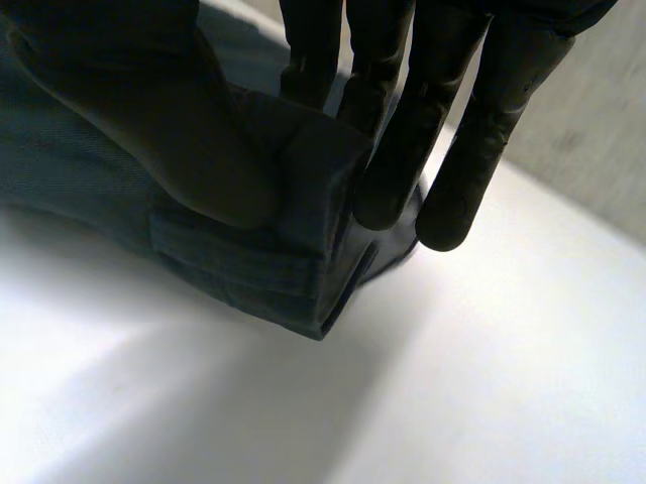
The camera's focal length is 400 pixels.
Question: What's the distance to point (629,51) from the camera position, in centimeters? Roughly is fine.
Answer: Approximately 50 centimeters.

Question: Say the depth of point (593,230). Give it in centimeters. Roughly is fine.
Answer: It's roughly 52 centimeters from the lens.

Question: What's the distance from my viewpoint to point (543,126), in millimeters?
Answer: Approximately 577 millimeters.

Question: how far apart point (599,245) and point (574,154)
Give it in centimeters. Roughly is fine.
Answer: 15 centimeters

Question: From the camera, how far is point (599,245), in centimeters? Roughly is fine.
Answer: 49 centimeters from the camera.

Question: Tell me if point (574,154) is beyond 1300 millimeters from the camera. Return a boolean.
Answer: False

